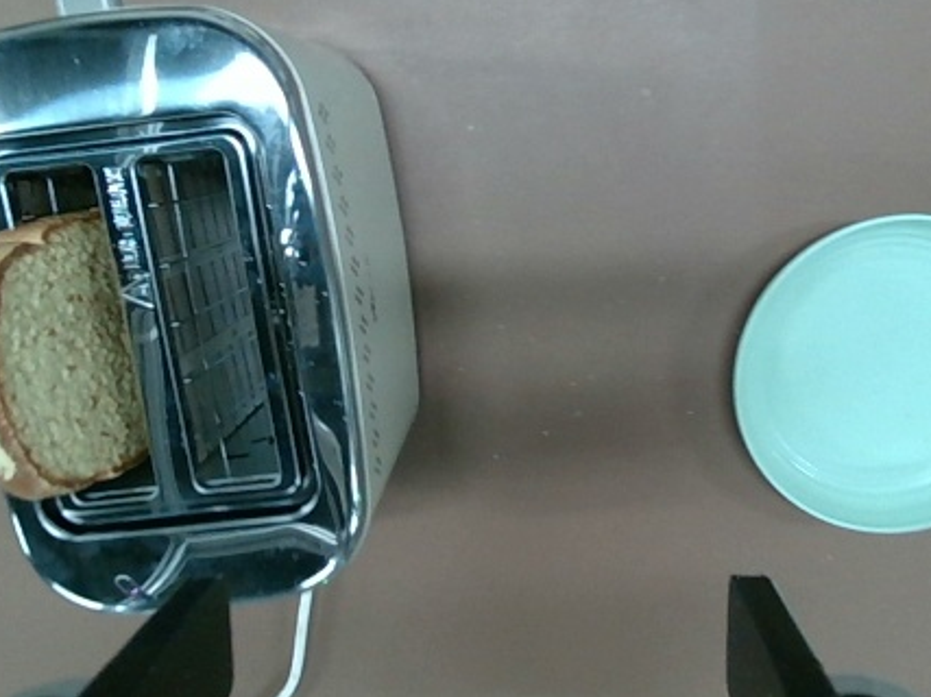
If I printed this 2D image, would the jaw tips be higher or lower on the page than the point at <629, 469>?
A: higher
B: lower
B
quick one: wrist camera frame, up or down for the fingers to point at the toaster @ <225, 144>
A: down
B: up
B
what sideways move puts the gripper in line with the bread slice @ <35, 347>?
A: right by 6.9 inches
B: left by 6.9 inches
B
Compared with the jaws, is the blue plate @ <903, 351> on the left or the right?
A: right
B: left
A
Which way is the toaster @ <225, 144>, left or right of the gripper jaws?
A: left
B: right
A
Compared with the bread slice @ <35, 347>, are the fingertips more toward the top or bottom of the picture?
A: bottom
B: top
A
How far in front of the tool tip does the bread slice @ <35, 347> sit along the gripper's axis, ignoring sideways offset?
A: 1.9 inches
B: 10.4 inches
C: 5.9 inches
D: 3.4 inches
C
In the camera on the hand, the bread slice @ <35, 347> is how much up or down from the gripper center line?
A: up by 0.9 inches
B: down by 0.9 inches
A
